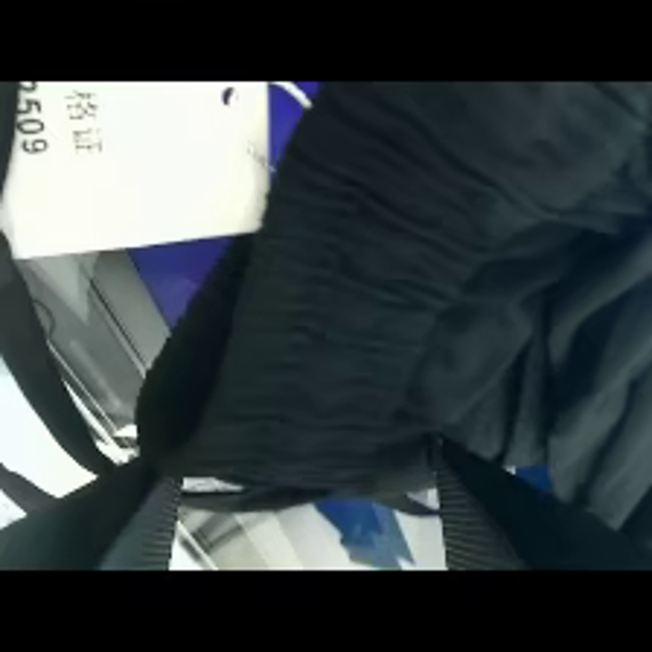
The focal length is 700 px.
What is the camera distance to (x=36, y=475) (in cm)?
16.6

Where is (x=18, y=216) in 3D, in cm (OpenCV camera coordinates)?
(-5.1, -2.2, 12.5)

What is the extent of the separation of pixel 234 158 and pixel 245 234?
0.016 m

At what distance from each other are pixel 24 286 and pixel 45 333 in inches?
0.57

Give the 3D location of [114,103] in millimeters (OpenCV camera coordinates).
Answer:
(-32, -40, 119)

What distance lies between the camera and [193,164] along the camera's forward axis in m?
0.128

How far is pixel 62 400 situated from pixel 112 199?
0.051 m

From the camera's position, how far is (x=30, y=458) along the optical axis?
16.2 cm

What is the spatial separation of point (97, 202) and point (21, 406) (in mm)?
53

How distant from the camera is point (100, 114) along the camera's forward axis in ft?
0.392

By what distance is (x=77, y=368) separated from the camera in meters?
0.156

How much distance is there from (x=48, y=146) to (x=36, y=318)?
0.120 feet

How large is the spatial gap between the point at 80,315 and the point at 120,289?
1.0 cm

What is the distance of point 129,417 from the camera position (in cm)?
17.0

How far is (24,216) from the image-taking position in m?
0.125

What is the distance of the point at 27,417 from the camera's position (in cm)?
15.6

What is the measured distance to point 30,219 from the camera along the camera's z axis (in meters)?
0.126

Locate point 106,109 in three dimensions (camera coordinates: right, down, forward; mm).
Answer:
(-34, -39, 120)
